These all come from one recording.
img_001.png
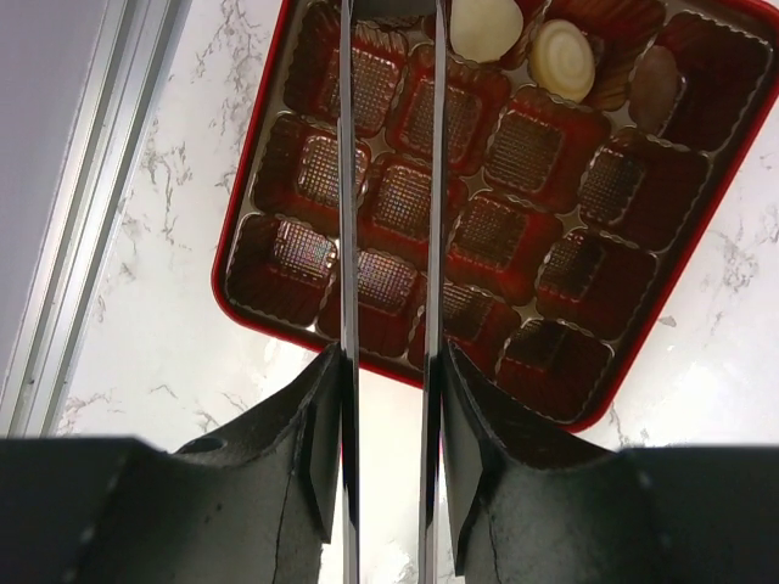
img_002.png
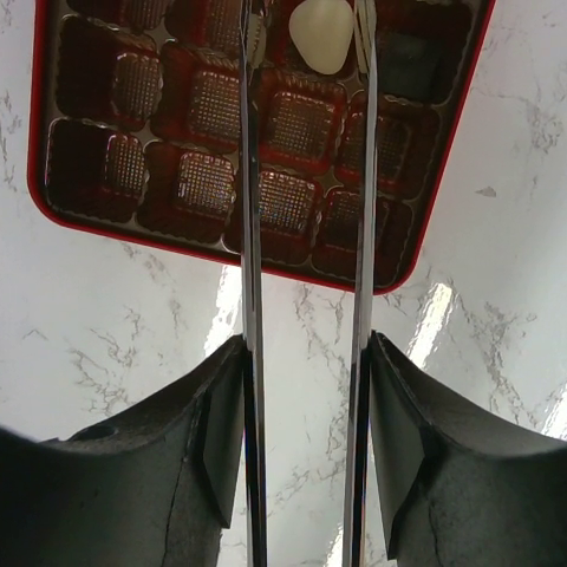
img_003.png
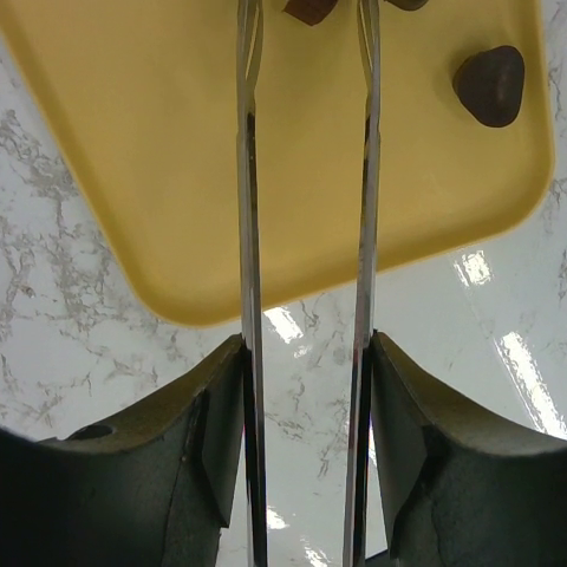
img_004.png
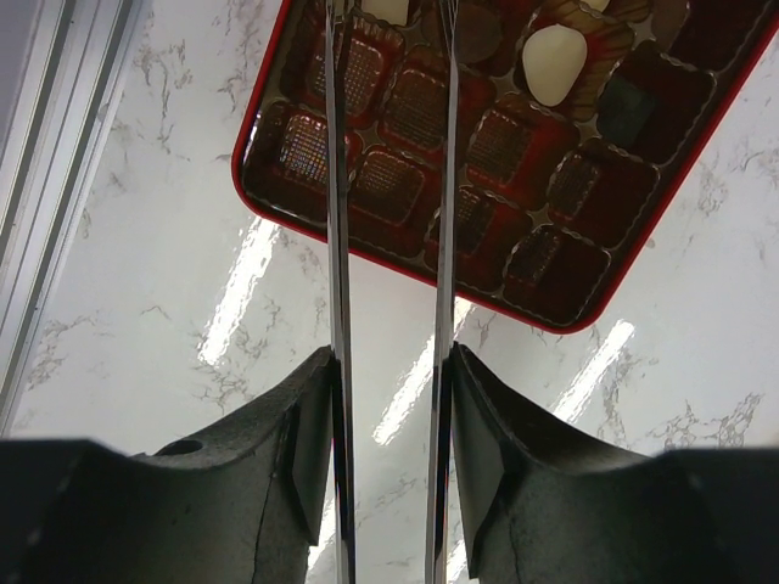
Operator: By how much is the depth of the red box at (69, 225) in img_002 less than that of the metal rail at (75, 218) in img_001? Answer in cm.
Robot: 4.4 centimeters
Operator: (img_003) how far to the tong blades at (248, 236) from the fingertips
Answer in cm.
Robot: 10.3 centimeters
